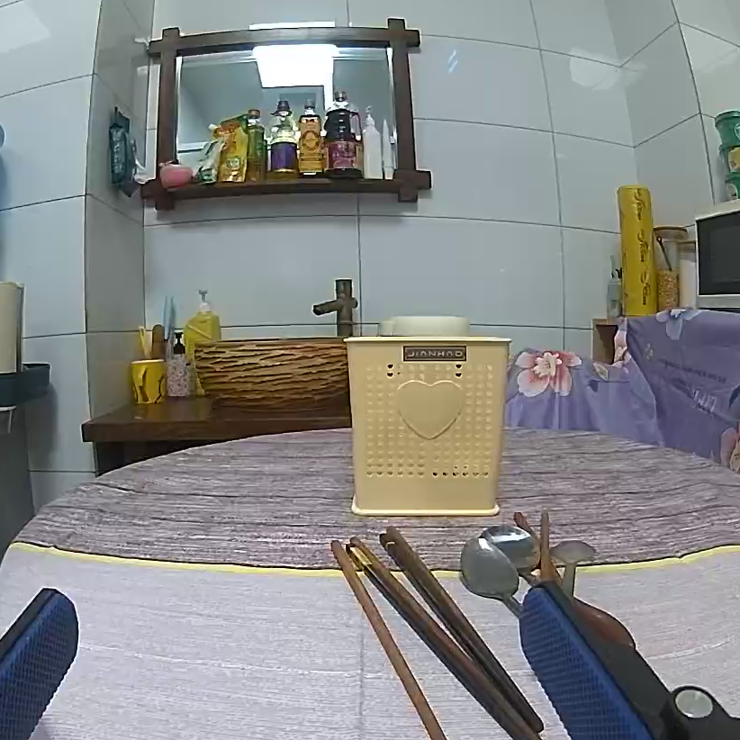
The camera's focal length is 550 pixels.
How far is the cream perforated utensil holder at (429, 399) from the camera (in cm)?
48.3
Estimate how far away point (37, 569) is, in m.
0.372
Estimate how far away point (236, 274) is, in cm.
145.8
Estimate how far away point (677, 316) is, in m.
1.021
